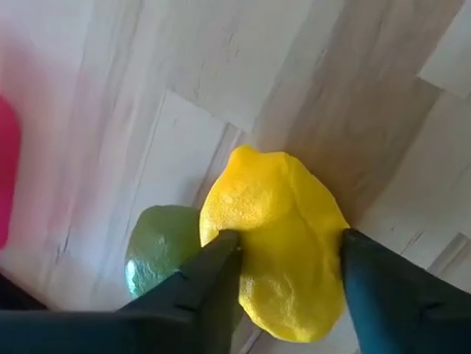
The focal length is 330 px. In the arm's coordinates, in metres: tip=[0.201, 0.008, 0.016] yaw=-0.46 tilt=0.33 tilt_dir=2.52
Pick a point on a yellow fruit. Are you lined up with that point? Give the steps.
Yellow fruit: at (277, 242)
Where the gripper would land: (293, 246)
Gap right in the image: about -0.001 m
Gap up in the image: about 0.009 m
Image right, in the arm's axes = (cos(yaw), sin(yaw)) = (cos(-0.46), sin(-0.46)) = (0.896, -0.444)
Image up, in the arm's axes = (-sin(yaw), cos(yaw)) = (0.444, 0.896)
Move = gap right * image right + gap up * image up = -0.001 * (0.896, -0.444) + 0.009 * (0.444, 0.896) = (0.003, 0.009) m
New position = tip + move = (0.201, 0.008) + (0.003, 0.009) = (0.204, 0.017) m
Distance to move = sqrt(0.003^2 + 0.009^2) = 0.009 m
Lined up (within 0.02 m)? 0.009 < 0.02, so yes
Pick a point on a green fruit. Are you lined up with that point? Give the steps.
Green fruit: at (158, 247)
Where the gripper would land: (293, 246)
Gap right in the image: about -0.042 m
Gap up in the image: about -0.001 m
Image right, in the arm's axes = (cos(yaw), sin(yaw)) = (cos(-0.46), sin(-0.46)) = (0.896, -0.444)
Image up, in the arm's axes = (-sin(yaw), cos(yaw)) = (0.444, 0.896)
Move = gap right * image right + gap up * image up = -0.042 * (0.896, -0.444) + (-0.001) * (0.444, 0.896) = (-0.038, 0.018) m
New position = tip + move = (0.201, 0.008) + (-0.038, 0.018) = (0.163, 0.026) m
Distance to move = sqrt((-0.038)^2 + 0.018^2) = 0.042 m
Lined up (within 0.02 m)? 0.042 >= 0.02, so no
